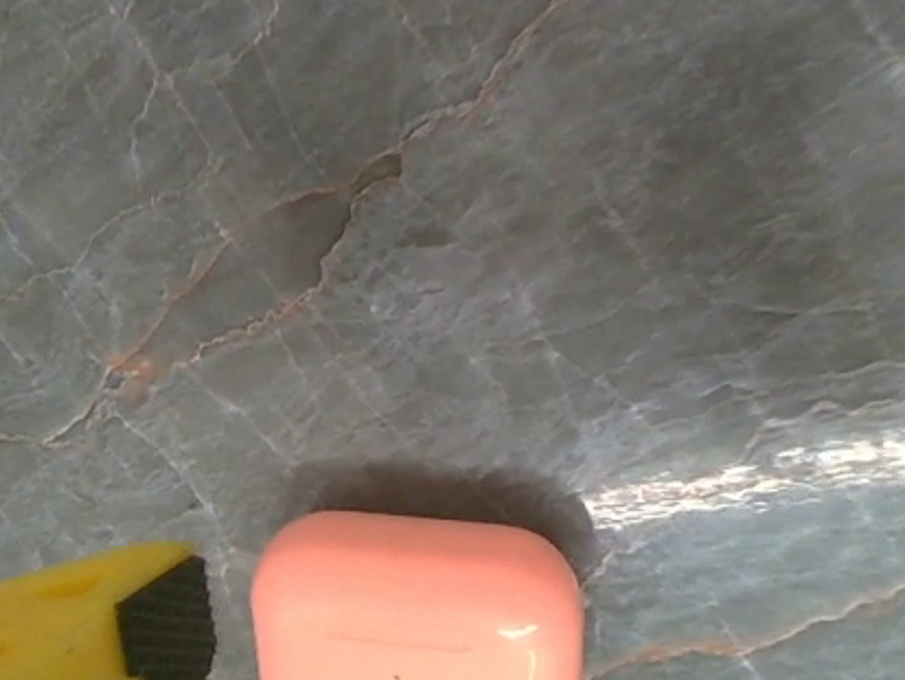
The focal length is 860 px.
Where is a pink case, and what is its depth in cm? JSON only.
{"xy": [419, 635], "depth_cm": 14.6}
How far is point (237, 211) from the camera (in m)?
0.157
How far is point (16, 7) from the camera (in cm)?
15.8
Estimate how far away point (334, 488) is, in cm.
16.4
